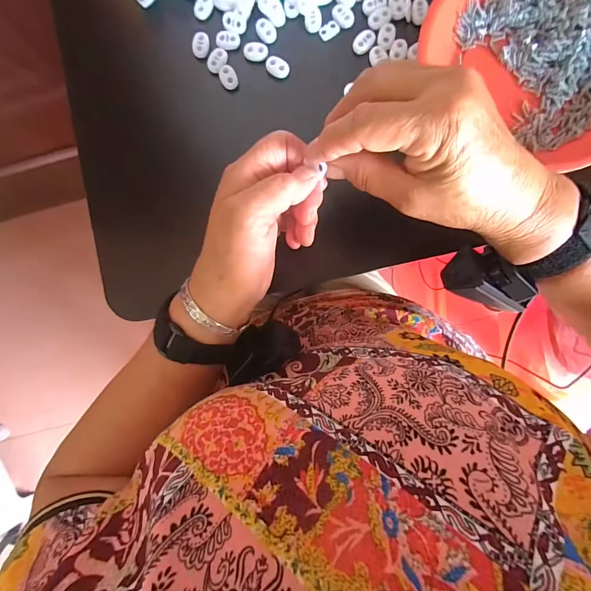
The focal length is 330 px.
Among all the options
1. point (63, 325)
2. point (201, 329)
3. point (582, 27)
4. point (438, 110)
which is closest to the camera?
point (438, 110)

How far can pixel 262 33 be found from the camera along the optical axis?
31.1 centimetres

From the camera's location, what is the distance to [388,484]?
157mm

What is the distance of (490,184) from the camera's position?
0.179 m

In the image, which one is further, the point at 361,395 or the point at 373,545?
the point at 361,395

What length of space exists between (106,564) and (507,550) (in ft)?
0.621

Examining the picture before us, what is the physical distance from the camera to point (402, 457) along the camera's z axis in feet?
0.550

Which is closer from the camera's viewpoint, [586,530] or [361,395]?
[586,530]

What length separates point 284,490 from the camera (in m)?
0.164

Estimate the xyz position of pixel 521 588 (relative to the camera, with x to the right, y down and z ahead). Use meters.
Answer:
(0.085, 0.110, 0.125)

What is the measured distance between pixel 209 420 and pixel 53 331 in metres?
1.564

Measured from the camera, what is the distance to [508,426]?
17.3cm

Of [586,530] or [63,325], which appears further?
[63,325]

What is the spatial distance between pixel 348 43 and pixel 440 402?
12.71 inches

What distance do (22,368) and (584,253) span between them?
1733 mm

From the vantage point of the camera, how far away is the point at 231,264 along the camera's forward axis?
0.654ft

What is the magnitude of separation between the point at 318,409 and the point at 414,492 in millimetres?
63

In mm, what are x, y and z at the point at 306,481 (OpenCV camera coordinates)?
(5, 92, 166)

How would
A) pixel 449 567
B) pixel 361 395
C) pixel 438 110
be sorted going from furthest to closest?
1. pixel 361 395
2. pixel 438 110
3. pixel 449 567

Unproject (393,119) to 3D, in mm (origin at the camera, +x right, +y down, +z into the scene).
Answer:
(48, -85, 162)

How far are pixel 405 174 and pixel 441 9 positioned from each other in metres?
0.205

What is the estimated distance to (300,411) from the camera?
0.195m

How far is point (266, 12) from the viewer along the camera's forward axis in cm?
30.9
